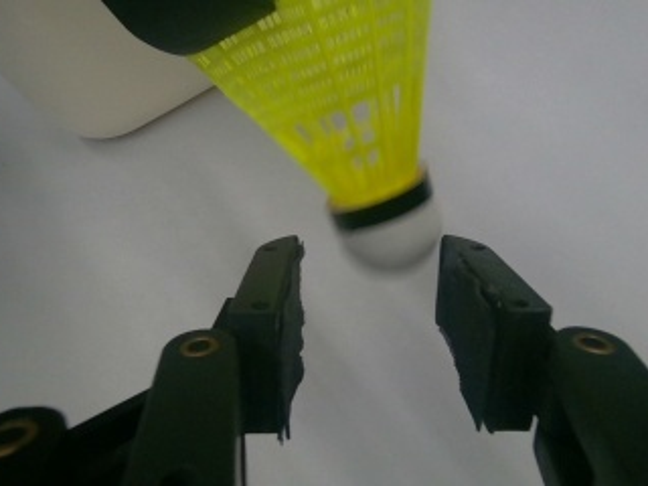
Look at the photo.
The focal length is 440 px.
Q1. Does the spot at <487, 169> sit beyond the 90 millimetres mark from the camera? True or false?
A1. True.

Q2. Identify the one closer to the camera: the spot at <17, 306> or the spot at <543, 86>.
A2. The spot at <17, 306>.

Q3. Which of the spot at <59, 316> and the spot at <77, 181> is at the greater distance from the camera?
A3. The spot at <77, 181>.

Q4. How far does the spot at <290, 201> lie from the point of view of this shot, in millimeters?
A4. Approximately 209 millimetres.

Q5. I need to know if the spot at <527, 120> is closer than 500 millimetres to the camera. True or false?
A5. True.

